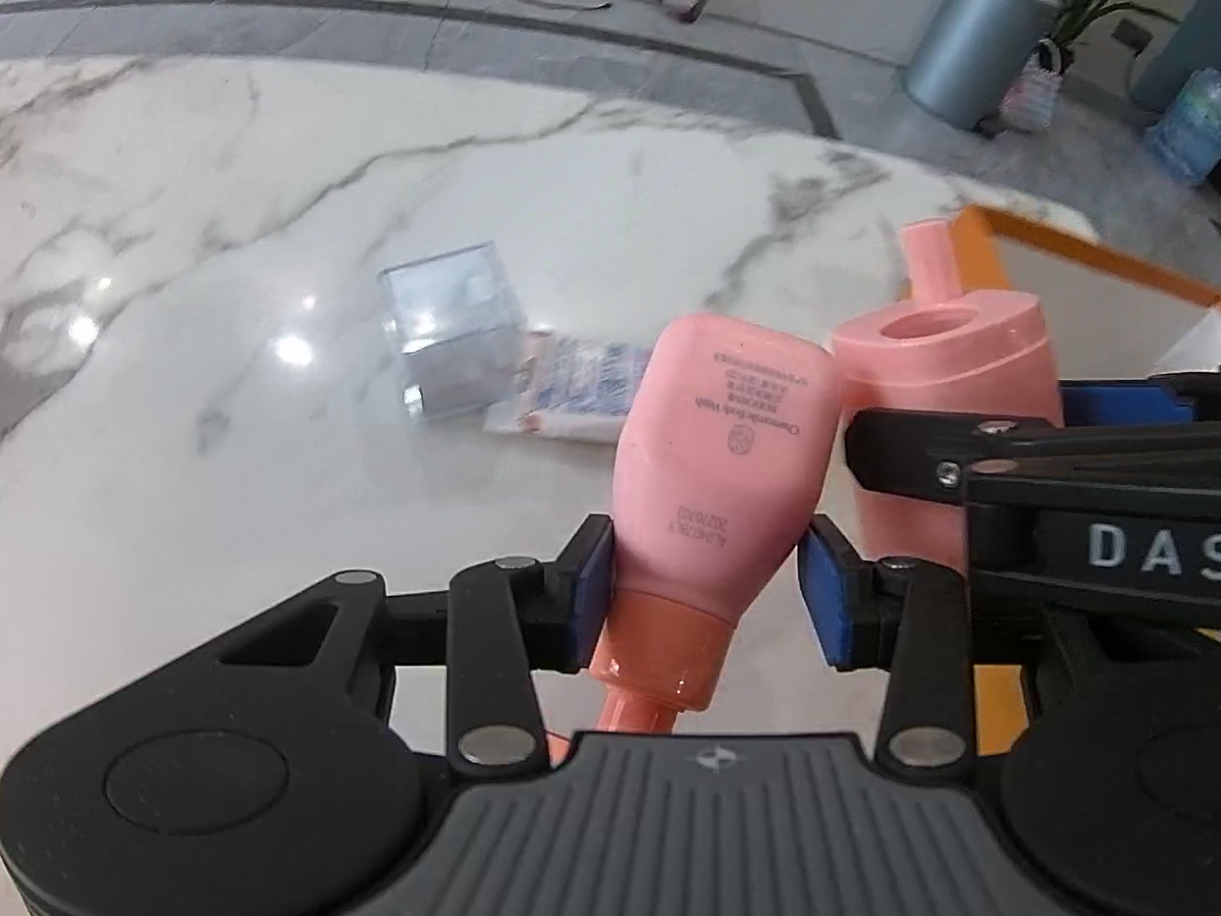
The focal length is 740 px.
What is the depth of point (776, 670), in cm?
26.7
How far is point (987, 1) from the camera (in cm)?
142.9
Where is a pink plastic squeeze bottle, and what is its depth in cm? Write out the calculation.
Pixel: (724, 445)
Edge pixels: (613, 510), (788, 555)
Size in pixels = √((788 - 613)² + (555 - 510)²) = 181 px
True size ≈ 3.5 cm
Depth = focal length · true size / size in pixels = 740 · 3.5 / 181 = 14.3 cm
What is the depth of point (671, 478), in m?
0.136
